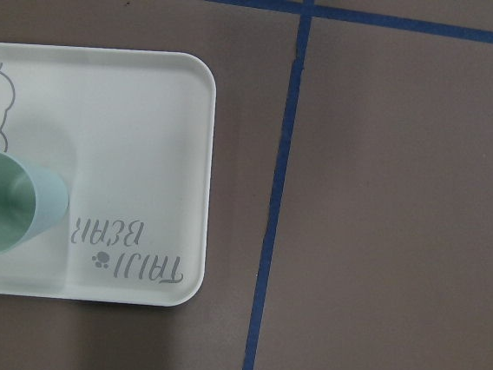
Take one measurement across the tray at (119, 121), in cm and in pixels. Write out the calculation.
Actual size ≈ 22.5 cm
Edge pixels: (65, 298), (78, 47)
Apparent size = sqrt((78 - 65)^2 + (298 - 47)^2) = 251 px
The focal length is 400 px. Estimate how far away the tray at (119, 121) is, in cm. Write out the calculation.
Depth = focal length * actual size / apparent size = 400 * 22.5 / 251 = 35.9 cm
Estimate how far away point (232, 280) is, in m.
0.366
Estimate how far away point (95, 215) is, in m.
0.366
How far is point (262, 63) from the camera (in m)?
0.356
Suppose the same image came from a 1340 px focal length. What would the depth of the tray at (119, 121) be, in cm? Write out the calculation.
Depth = focal length * actual size / apparent size = 1340 * 22.5 / 251 = 120.1 cm
